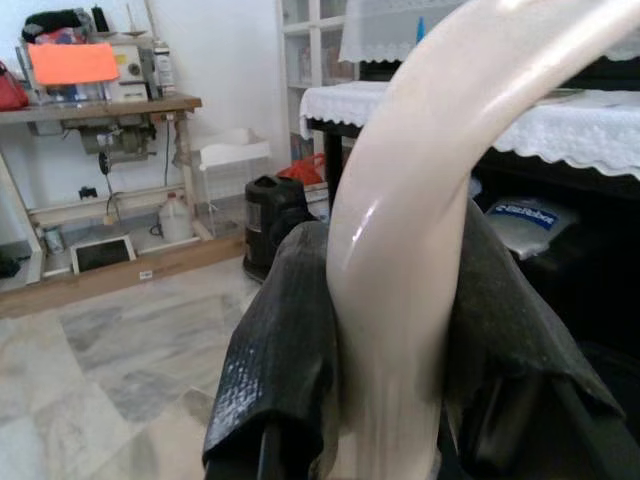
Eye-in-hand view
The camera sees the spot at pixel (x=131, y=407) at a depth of 1081 millimetres.
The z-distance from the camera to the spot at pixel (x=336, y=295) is 62 millimetres.
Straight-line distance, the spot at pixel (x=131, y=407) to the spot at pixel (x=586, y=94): 1430 millimetres.
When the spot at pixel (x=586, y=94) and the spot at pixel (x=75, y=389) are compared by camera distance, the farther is the spot at pixel (x=75, y=389).
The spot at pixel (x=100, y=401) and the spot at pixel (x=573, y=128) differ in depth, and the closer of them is the spot at pixel (x=573, y=128).
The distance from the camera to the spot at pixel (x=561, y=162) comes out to 878 millimetres.
